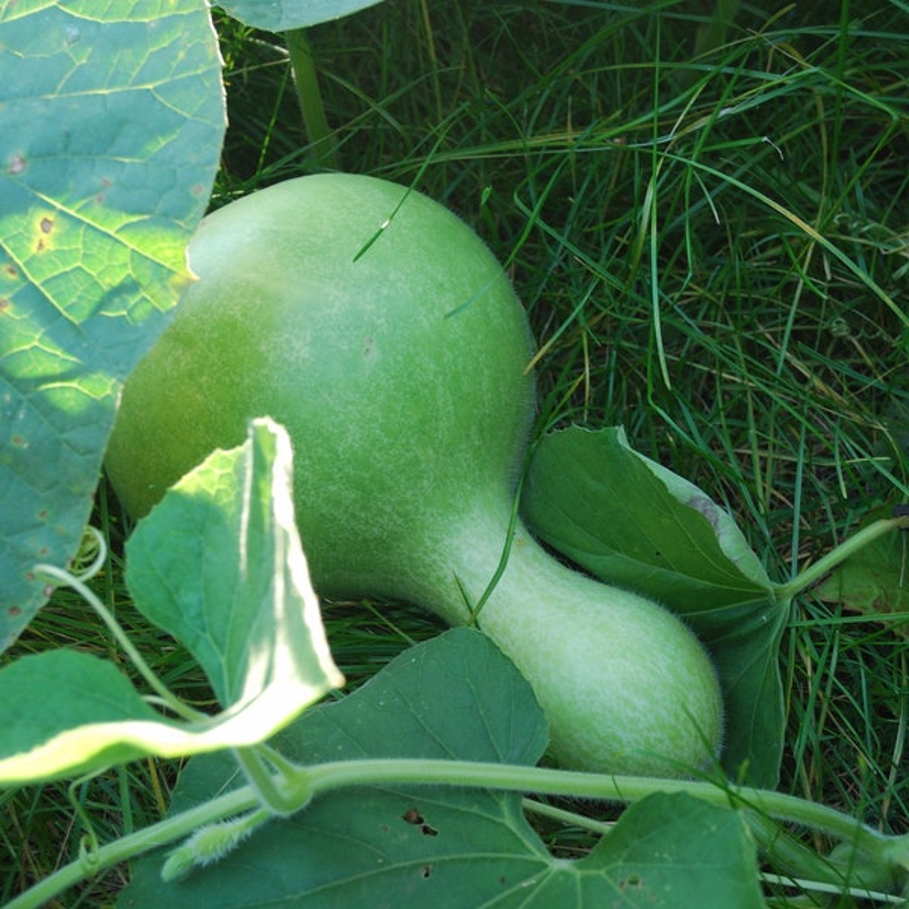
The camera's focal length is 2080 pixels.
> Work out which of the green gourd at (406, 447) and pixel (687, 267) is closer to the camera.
the green gourd at (406, 447)
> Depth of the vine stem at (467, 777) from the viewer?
0.685 meters
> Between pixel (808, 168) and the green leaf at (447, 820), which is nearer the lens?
the green leaf at (447, 820)
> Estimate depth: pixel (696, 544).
0.776 meters
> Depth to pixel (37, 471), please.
0.720 meters
